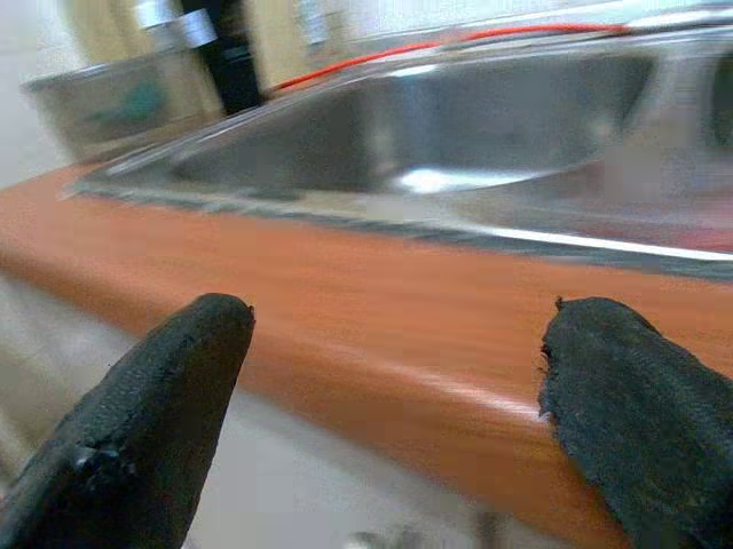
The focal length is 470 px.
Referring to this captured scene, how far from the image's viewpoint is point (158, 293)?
0.162 meters

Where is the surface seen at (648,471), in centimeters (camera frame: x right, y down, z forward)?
(4.2, 3.0, 6.7)

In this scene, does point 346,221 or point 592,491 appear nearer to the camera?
point 592,491

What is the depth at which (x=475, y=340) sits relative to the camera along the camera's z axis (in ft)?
0.361

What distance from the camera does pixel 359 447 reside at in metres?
0.138

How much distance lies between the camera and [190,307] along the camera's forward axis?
3.49 inches

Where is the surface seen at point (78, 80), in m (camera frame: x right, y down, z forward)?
(-0.250, -0.166, 0.402)

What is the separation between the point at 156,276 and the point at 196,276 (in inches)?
0.87

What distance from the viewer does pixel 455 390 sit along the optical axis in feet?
0.331

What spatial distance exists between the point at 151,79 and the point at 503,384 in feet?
1.473

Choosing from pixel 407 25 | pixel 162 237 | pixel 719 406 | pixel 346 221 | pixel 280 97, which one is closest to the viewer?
pixel 719 406

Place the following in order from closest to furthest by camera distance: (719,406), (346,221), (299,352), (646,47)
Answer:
(719,406), (299,352), (346,221), (646,47)

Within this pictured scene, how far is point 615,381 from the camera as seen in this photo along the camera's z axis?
75 mm

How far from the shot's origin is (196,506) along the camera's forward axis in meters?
0.079

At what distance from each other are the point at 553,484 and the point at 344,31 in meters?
0.674

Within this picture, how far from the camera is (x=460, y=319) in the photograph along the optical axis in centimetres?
11.7

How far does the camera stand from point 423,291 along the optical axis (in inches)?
5.04

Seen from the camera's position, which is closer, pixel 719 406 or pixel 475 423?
pixel 719 406

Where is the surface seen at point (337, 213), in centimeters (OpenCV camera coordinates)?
(-1.1, -2.2, 18.2)

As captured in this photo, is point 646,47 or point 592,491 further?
point 646,47

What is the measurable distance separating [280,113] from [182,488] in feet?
1.539

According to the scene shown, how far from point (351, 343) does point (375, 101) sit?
0.509 meters

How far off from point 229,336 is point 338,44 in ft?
2.097
